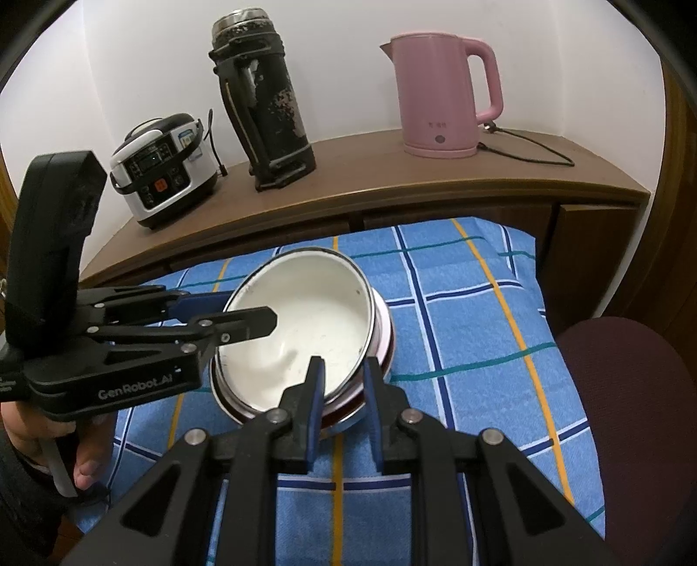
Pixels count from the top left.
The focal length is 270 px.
Which is the far one, the white enamel bowl at pixel x=305, y=318 or pixel x=390, y=83? Reply in plain English.
=> That's pixel x=390, y=83.
distance from camera to pixel x=519, y=334? Reply in plain English.
=> It's about 0.192 m away.
Where in the image do you see the rice cooker, and how far from the camera (in meters)?
=> x=164, y=170, 0.362 m
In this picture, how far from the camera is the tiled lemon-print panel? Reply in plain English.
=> I don't see any tiled lemon-print panel in this image.
depth from camera for pixel x=291, y=505
Reply in plain English.
=> Around 0.139 m.
